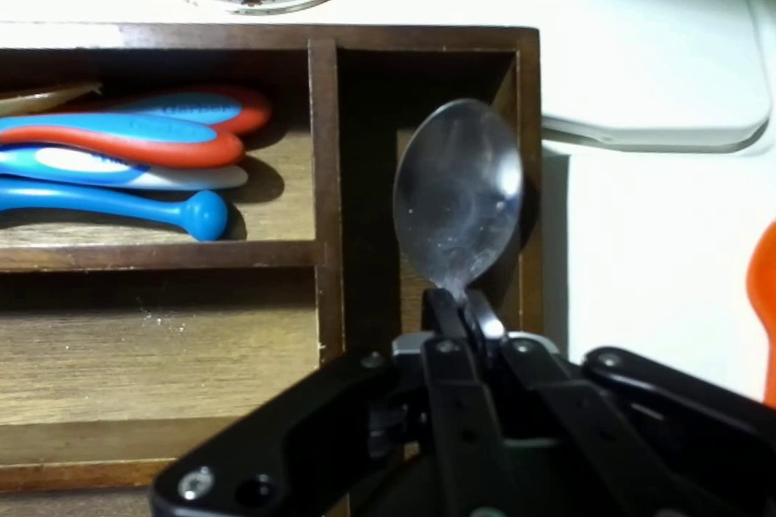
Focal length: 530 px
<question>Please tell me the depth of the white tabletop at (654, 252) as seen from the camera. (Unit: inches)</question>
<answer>The white tabletop at (654, 252) sits about 9.3in away.</answer>
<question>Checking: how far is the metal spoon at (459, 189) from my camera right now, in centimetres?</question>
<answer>Somewhere near 17.1cm.</answer>
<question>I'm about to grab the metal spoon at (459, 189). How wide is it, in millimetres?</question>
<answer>Roughly 51mm.</answer>
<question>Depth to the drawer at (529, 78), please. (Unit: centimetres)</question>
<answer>I'd say 17.7cm.</answer>
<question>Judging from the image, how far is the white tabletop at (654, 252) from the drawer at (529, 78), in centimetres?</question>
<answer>About 11.1cm apart.</answer>
